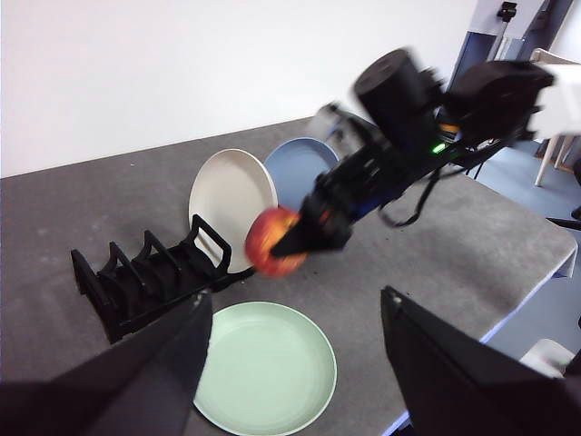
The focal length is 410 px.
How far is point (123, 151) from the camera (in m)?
0.949
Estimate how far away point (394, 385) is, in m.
0.572
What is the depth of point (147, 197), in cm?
82.7
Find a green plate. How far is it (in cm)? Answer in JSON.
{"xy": [269, 376], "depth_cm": 54.6}
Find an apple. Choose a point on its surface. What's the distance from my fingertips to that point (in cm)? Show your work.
Where the fingertips would meet: at (297, 301), depth ≈ 13.3 cm
Apple: at (273, 222), depth ≈ 45.2 cm
Ahead = object depth - fingertip depth = 45.2 - 13.3 = 31.9 cm
Right of the fingertips ≈ -2.6 cm
Down from the fingertips ≈ -2.2 cm
Straight-line distance = √(ahead² + right² + down²) = √(31.9² + (-2.6)² + (-2.2)²) = 32.1 cm
